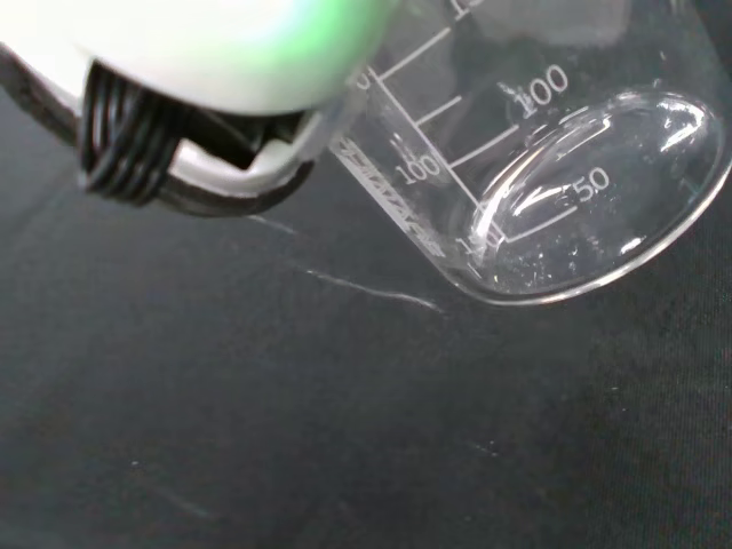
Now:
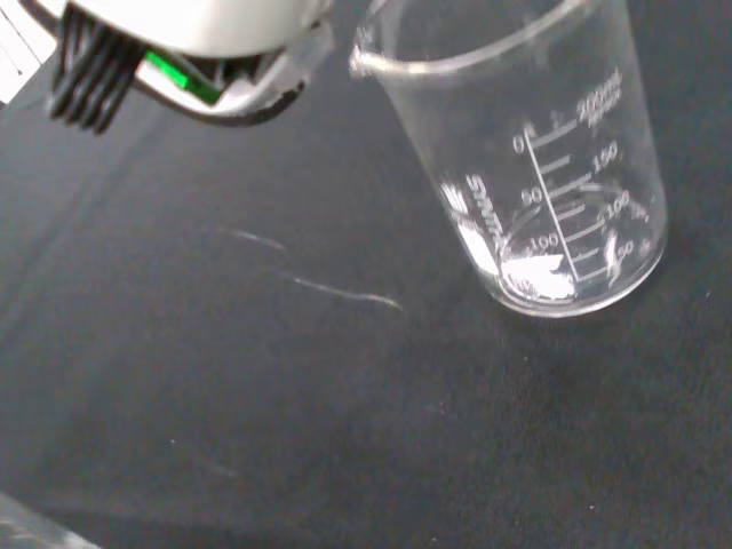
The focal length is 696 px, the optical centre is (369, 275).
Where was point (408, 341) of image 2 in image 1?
[451, 352]
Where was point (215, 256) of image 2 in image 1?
[212, 243]
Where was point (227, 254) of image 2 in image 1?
[226, 240]
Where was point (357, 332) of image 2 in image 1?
[382, 337]
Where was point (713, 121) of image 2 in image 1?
out of view
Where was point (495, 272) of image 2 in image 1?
moved
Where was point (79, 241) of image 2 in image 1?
[60, 224]
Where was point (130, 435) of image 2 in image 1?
[83, 452]
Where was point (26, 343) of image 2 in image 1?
out of view
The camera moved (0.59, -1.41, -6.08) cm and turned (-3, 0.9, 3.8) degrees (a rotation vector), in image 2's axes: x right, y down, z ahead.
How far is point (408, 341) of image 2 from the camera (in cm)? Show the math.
Match in image 1: (451, 352)
Lens distortion: small
Corrected for the turn = (451, 352) rotated by (3, -0.9, -3.8) degrees = (443, 310)
Disparity in x = 443 - 408 = 35 px
Pixels from centre = 443 - 369 = 74 px
Depth = (focal length * move right - pixels from centre * move ahead) / disparity = (696 * 0.59 - 74 * (-6.08)) / 35 = (410.64 - (-449.92)) / 35 = 860.56 / 35 = 24.6 cm
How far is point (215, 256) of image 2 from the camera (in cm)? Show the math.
Match in image 1: (212, 243)
Lens distortion: small
Corrected for the turn = (212, 243) rotated by (3, -0.9, -3.8) degrees = (197, 217)
Disparity in y = 217 - 256 = -39 px
Pixels from centre = 217 - 275 = -58 px
Depth = (focal length * move down - pixels from centre * move ahead) / disparity = (696 * (-1.41) - (-58) * (-6.08)) / (-39) = (-981.36 - 352.64) / (-39) = -1334 / (-39) = 34.2 cm
